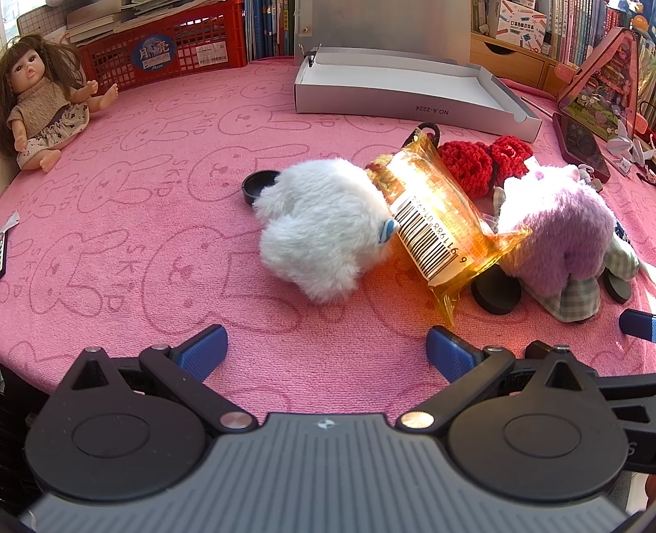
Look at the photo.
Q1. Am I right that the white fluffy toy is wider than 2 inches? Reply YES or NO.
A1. YES

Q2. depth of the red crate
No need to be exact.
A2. about 17 inches

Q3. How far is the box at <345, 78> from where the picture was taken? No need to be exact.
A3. about 16 inches

